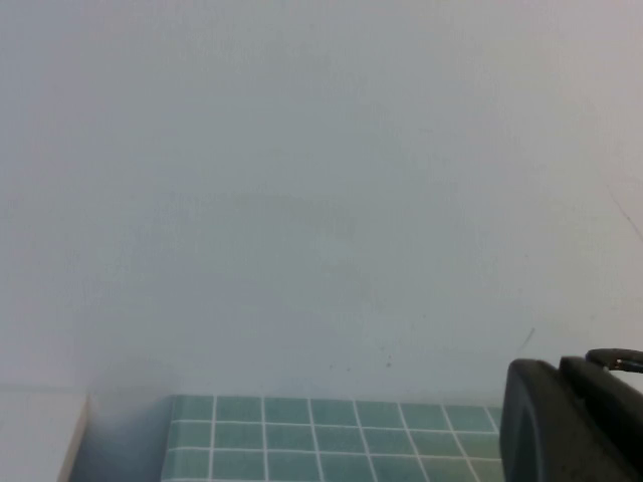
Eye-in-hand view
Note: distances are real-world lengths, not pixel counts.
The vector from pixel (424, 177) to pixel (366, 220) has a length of 6.9 centimetres.
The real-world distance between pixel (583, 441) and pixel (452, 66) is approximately 50.4 centimetres.
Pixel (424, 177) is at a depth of 57.7 centimetres.
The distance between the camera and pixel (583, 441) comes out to 8.1 centimetres.
